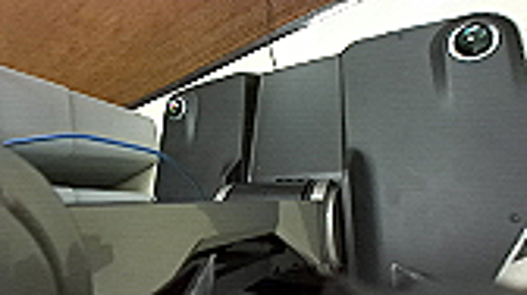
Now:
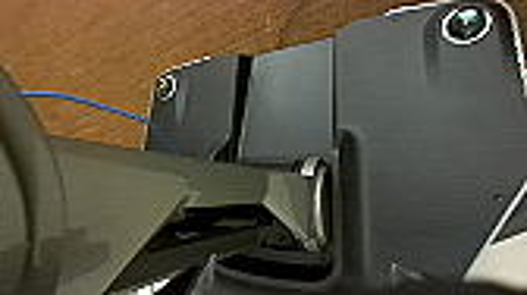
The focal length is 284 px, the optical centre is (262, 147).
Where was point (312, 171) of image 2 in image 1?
[322, 194]
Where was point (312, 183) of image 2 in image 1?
[322, 207]
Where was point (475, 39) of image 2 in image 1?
[484, 54]
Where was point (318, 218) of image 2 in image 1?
[330, 239]
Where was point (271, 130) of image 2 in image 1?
[281, 148]
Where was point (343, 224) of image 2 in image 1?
[356, 246]
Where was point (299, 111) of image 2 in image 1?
[308, 129]
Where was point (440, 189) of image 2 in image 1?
[454, 209]
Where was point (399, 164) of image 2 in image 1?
[411, 184]
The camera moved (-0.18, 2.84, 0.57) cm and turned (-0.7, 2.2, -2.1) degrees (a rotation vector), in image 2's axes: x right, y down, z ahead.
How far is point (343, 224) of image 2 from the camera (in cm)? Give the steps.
In image 1: (356, 246)
Lens distortion: small
Corrected for the turn = (356, 246) rotated by (0.7, -2.2, 2.1) degrees = (340, 244)
Disparity in y = 244 - 224 = 20 px
Pixels from centre = 244 - 147 = 97 px
Depth = (focal length * move down - pixels from centre * move ahead) / disparity = (284 * 2.84 - 97 * 0.57) / 20 = (806.56 - 55.29) / 20 = 751.27 / 20 = 37.6 cm
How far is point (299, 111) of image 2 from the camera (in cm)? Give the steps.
In image 1: (308, 129)
Lens distortion: small
Corrected for the turn = (308, 129) rotated by (0.7, -2.2, 2.1) degrees = (298, 127)
Disparity in y = 127 - 111 = 16 px
Pixels from centre = 127 - 147 = -20 px
Depth = (focal length * move down - pixels from centre * move ahead) / disparity = (284 * 2.84 - (-20) * 0.57) / 16 = (806.56 - (-11.4)) / 16 = 817.96 / 16 = 51.1 cm
